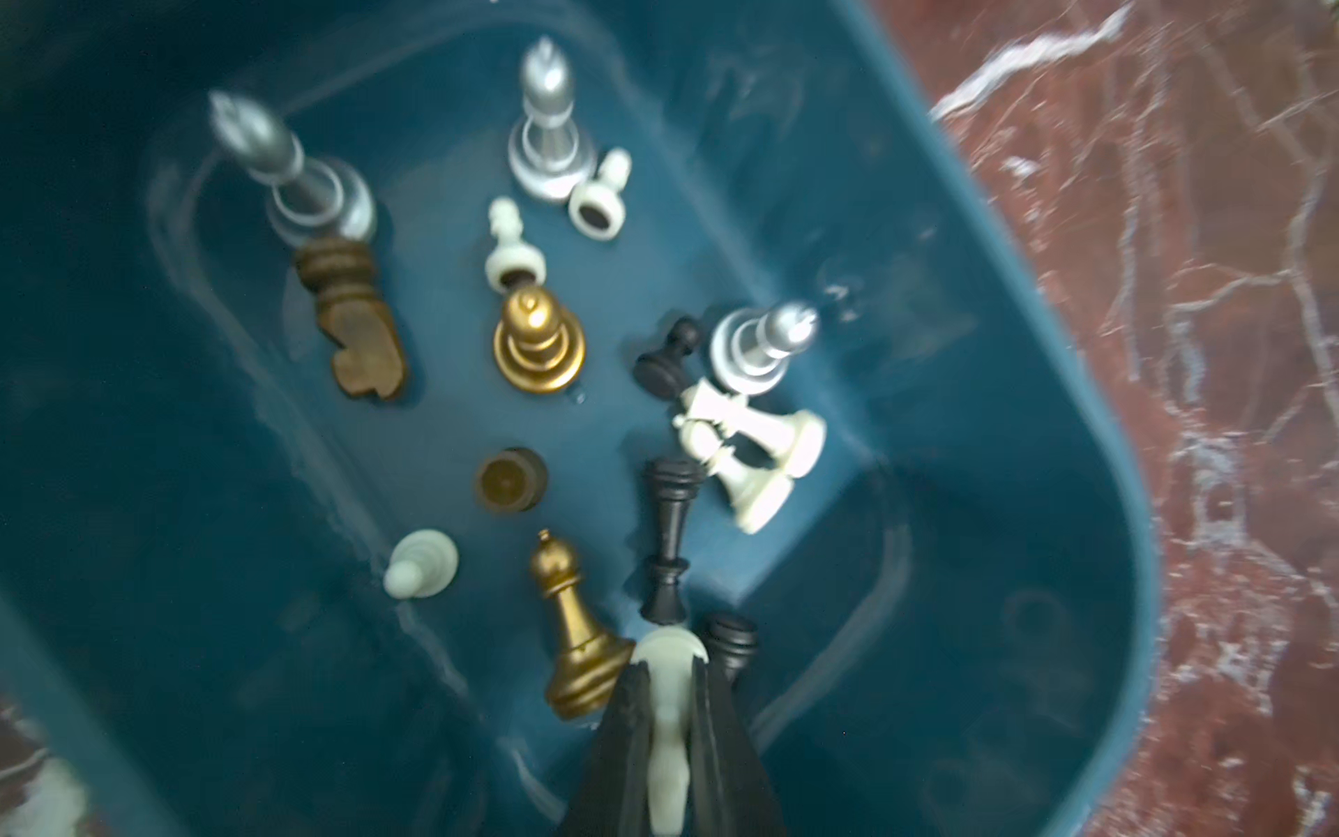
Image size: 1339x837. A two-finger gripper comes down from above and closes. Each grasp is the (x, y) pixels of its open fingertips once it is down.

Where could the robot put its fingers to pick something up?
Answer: [[161, 215], [457, 227]]

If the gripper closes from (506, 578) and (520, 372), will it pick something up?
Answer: No

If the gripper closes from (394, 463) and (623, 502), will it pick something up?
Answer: Yes

